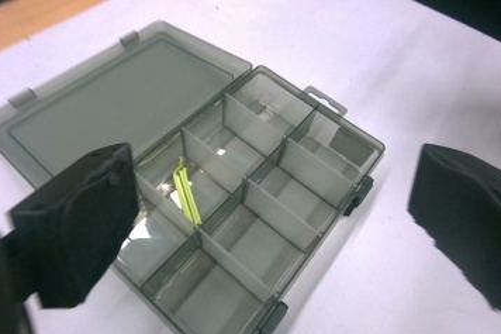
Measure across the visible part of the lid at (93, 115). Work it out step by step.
Actual span ≈ 20.0 cm
Opposite edges: (10, 161), (216, 49)
Apparent span = √((216 - 10)² + (161 - 49)²) = 234 px
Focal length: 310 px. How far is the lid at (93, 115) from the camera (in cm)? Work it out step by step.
Depth = focal length × actual span / apparent span = 310 × 20.0 / 234 = 26.5 cm
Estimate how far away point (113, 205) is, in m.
0.078
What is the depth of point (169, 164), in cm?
25.2
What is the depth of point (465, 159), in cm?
7.7
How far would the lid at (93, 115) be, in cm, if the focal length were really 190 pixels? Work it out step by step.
Depth = focal length × actual span / apparent span = 190 × 20.0 / 234 = 16.2 cm
